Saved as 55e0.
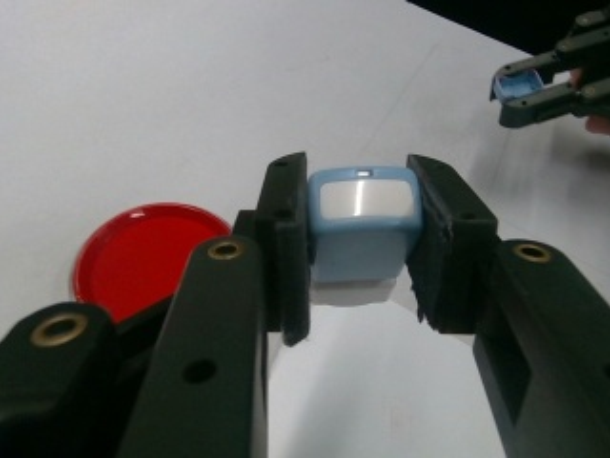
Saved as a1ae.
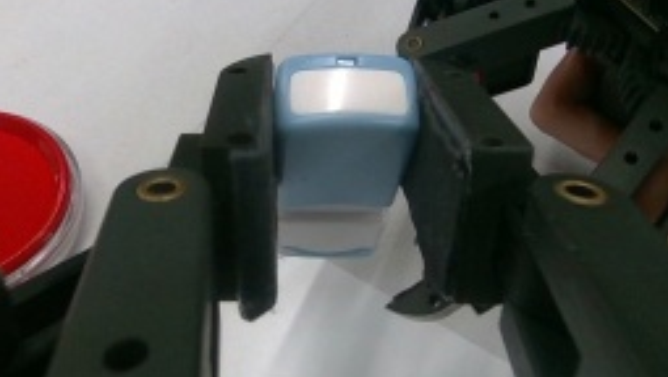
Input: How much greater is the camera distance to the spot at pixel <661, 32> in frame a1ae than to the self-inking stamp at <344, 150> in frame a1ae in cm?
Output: approx. 3.9 centimetres
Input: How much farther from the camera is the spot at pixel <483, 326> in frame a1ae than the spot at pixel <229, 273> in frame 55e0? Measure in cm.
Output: 13.5 centimetres
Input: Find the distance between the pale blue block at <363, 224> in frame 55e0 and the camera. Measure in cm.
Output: approx. 9.2 centimetres
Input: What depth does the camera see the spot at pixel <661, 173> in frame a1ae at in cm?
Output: approx. 15.2 centimetres
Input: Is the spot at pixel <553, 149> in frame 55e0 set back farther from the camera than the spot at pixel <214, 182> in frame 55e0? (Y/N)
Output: Y
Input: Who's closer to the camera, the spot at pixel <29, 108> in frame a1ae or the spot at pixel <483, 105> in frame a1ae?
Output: the spot at pixel <483, 105> in frame a1ae
